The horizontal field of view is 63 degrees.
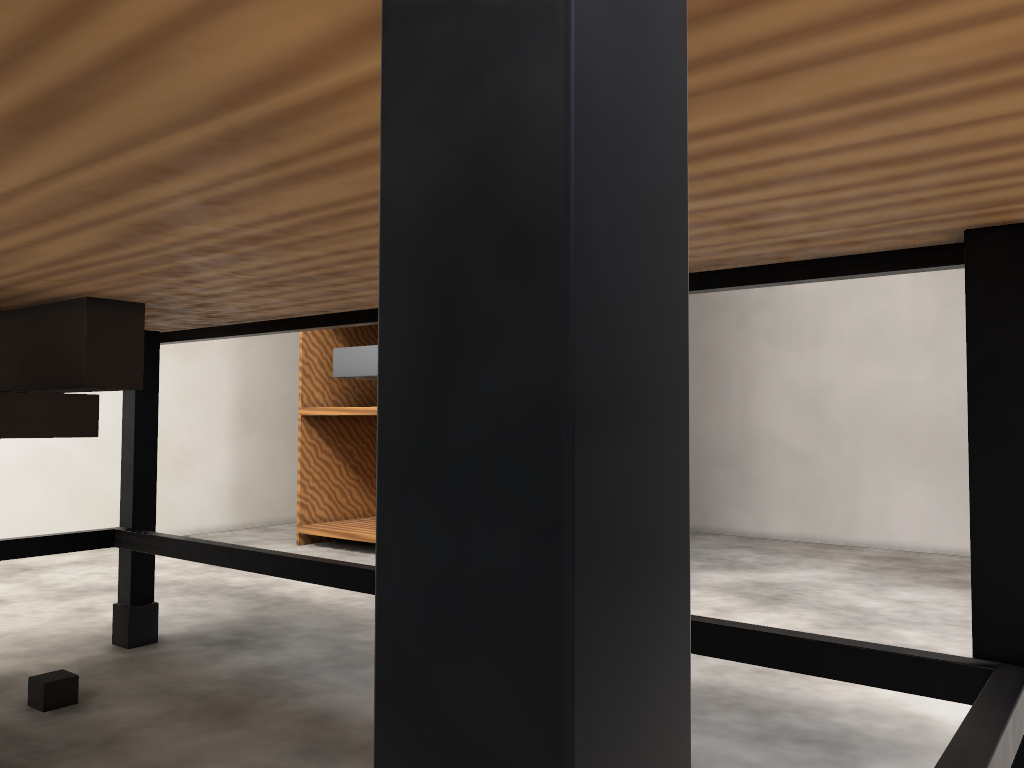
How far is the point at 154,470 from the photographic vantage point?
1.881 metres

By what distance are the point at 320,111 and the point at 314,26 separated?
12.0cm

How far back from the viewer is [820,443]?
3458mm

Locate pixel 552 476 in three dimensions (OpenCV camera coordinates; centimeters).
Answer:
(0.8, 1.9, 16.8)

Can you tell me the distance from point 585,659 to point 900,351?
3469 mm

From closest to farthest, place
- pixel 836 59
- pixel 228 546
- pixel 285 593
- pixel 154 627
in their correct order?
pixel 836 59, pixel 228 546, pixel 154 627, pixel 285 593

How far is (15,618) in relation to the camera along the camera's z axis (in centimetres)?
209.6

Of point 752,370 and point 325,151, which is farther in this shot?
point 752,370

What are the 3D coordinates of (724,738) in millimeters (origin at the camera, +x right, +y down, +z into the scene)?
(335, 559, 1319)

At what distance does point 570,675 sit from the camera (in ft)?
0.540

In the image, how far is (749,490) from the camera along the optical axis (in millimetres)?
3633

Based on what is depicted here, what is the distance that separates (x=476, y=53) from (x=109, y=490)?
3580mm

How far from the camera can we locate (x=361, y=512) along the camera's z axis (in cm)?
359.4

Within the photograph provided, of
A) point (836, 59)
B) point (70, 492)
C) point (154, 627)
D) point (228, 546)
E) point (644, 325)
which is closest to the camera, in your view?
point (644, 325)

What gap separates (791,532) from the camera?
11.536 ft

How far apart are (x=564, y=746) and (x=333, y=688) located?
1519 millimetres

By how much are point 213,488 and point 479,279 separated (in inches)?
149.87

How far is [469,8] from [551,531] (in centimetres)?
11.6

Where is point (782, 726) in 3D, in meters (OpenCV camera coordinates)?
(0.444, 0.562, 1.372)

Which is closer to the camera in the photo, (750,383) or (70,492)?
(70,492)

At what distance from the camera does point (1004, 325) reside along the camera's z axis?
84.3 centimetres

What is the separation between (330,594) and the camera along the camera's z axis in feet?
7.872

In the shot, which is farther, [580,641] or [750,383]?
[750,383]
